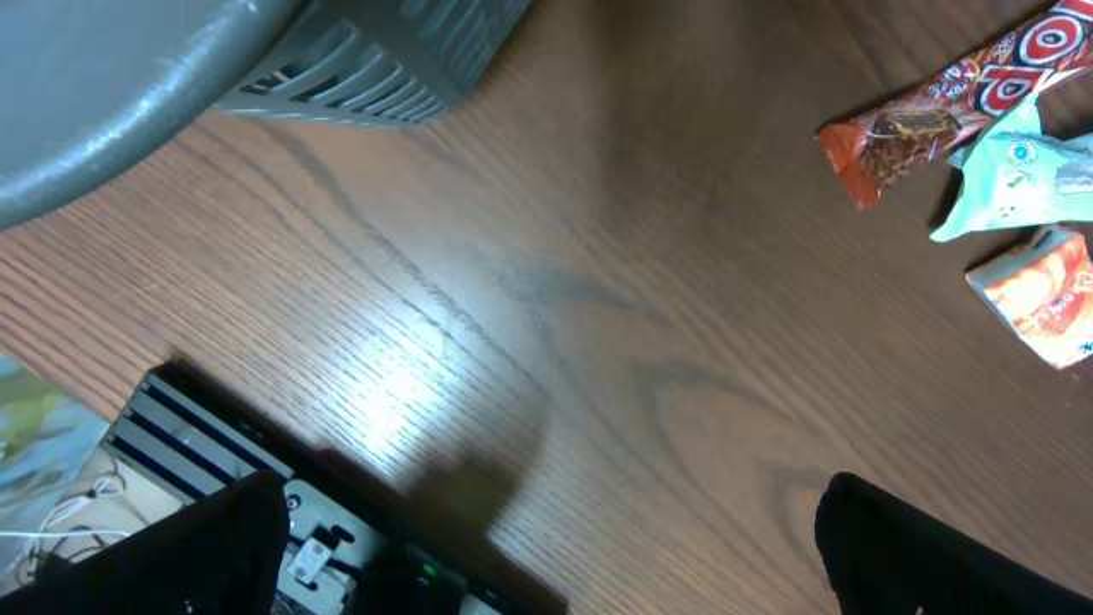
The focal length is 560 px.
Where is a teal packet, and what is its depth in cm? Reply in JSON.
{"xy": [1027, 188], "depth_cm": 28.3}
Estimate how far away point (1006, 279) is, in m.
0.301
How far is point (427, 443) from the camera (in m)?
0.351
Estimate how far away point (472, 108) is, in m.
0.316
